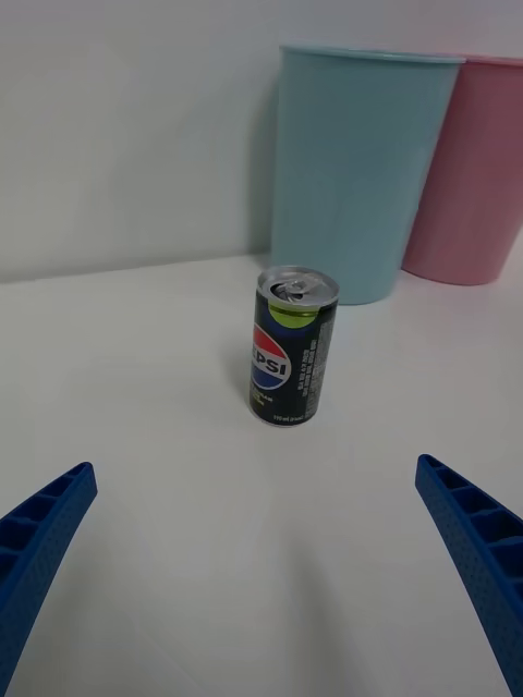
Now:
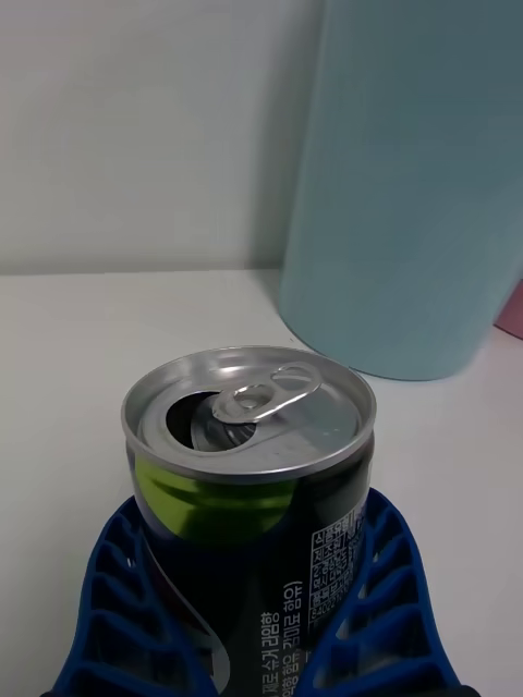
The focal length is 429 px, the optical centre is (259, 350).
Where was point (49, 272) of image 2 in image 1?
[122, 269]
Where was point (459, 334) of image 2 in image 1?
[377, 272]
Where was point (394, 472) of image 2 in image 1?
[345, 343]
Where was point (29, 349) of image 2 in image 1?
[132, 308]
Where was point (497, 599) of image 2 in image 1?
[394, 383]
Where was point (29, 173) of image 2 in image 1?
[112, 208]
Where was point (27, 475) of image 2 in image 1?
[158, 359]
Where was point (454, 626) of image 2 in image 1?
[373, 392]
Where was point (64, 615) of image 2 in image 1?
[197, 400]
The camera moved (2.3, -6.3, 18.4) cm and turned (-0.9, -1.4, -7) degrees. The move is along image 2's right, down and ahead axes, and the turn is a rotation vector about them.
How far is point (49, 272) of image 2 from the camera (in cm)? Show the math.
Match in image 1: (122, 269)
Lens distortion: small
Corrected for the turn = (122, 269) rotated by (0.9, 1.4, 7) degrees = (144, 247)
Disparity in x = 144 − 49 = 95 px
Pixels from centre = 144 − 259 = -115 px
Depth = (focal length × move right − pixels from centre × move ahead) ÷ disparity = (429 × 2.3 − (-115) × 18.4) ÷ 95 = (986.7 − (-2116)) ÷ 95 = 3102.7 ÷ 95 = 32.7 cm
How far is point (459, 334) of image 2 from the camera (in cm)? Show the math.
Match in image 1: (377, 272)
Lens distortion: small
Corrected for the turn = (377, 272) rotated by (0.9, 1.4, 7) degrees = (398, 280)
Disparity in x = 398 − 459 = -61 px
Pixels from centre = 398 − 259 = 139 px
Depth = (focal length × move right − pixels from centre × move ahead) ÷ disparity = (429 × 2.3 − 139 × 18.4) ÷ (-61) = (986.7 − 2557.6) ÷ (-61) = -1570.9 ÷ (-61) = 25.8 cm
